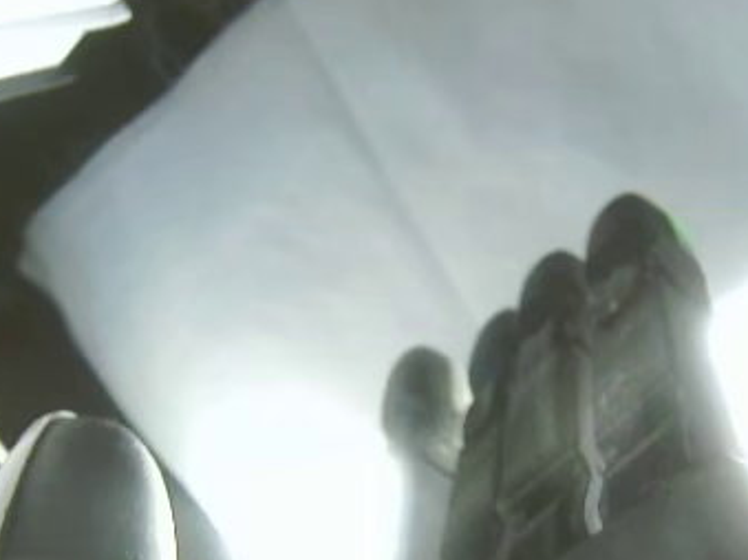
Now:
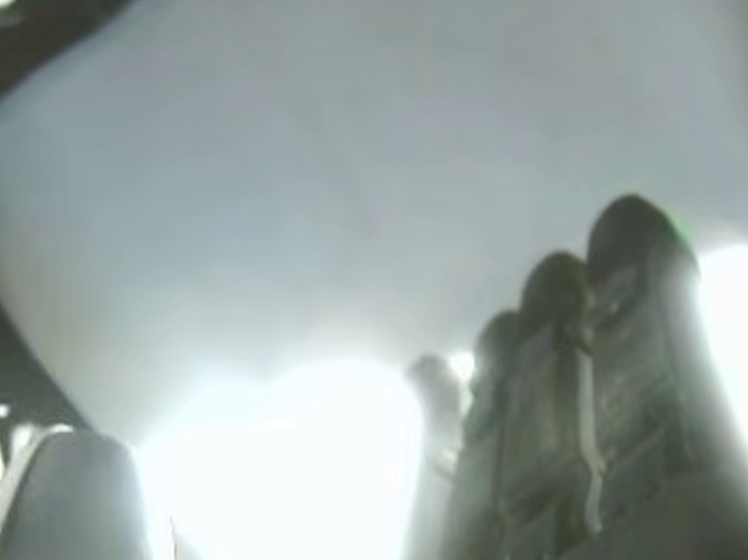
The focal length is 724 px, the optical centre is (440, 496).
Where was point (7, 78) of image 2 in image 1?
[87, 147]
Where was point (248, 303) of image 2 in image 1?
[318, 349]
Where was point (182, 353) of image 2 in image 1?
[257, 404]
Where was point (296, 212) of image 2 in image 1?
[361, 255]
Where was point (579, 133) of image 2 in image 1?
[651, 144]
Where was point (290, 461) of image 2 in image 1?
[366, 508]
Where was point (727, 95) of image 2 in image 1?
out of view
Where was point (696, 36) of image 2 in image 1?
out of view
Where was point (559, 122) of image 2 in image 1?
[628, 135]
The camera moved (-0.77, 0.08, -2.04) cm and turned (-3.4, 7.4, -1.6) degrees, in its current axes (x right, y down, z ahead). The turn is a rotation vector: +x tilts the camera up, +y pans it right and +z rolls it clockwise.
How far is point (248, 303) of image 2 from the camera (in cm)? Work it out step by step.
Match in image 1: (318, 349)
Lens distortion: small
Without the rotation = (318, 349) rotated by (3.4, -7.4, 1.6) degrees = (222, 293)
Parallax in x = 222 − 248 = -26 px
Pixels from centre = 222 − 440 = -218 px
Depth = (focal length × move right − pixels from centre × move ahead) ÷ parallax = (724 × (-0.77) − (-218) × (-2.04)) ÷ (-26) = (-557.48 − 444.72) ÷ (-26) = -1002.2 ÷ (-26) = 38.5 cm
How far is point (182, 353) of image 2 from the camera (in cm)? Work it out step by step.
Match in image 1: (257, 404)
Lens distortion: small
Without the rotation = (257, 404) rotated by (3.4, -7.4, 1.6) degrees = (155, 348)
Parallax in x = 155 − 182 = -27 px
Pixels from centre = 155 − 440 = -285 px
Depth = (focal length × move right − pixels from centre × move ahead) ÷ parallax = (724 × (-0.77) − (-285) × (-2.04)) ÷ (-27) = (-557.48 − 581.4) ÷ (-27) = -1138.88 ÷ (-27) = 42.2 cm
